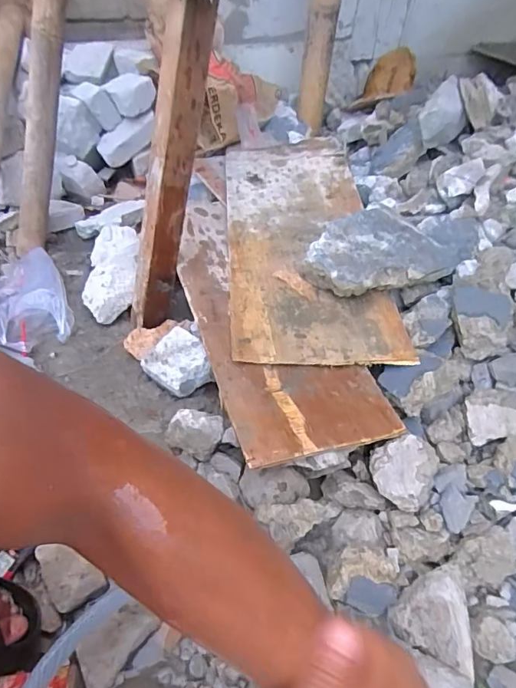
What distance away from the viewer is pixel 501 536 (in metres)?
0.616

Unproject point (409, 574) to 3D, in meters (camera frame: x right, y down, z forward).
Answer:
(0.196, 0.301, 0.602)

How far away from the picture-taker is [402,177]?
129.9 cm

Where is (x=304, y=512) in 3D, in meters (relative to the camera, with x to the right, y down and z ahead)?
(0.062, 0.228, 0.621)

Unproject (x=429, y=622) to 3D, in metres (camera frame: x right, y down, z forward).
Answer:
(0.201, 0.328, 0.542)

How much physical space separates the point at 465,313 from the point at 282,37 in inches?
58.09

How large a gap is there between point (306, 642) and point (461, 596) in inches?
15.52

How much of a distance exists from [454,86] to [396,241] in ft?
1.887

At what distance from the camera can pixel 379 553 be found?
23.77 inches

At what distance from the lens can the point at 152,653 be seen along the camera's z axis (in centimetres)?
52.5

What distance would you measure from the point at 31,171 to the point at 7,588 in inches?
34.36

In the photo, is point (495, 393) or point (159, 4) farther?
point (159, 4)

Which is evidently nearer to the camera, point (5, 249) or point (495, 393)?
point (495, 393)

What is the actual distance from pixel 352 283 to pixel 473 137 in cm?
65.5

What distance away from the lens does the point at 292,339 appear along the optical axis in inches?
30.82

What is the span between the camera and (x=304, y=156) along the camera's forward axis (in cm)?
127.5

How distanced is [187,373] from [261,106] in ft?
3.452

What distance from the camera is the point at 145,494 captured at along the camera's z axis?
230mm

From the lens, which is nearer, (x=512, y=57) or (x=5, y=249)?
(x=5, y=249)

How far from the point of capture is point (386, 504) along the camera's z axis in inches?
25.80

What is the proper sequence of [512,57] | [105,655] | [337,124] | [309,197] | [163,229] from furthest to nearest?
1. [512,57]
2. [337,124]
3. [309,197]
4. [163,229]
5. [105,655]

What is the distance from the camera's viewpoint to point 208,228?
3.400ft

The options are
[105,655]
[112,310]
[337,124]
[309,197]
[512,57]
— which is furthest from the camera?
[512,57]
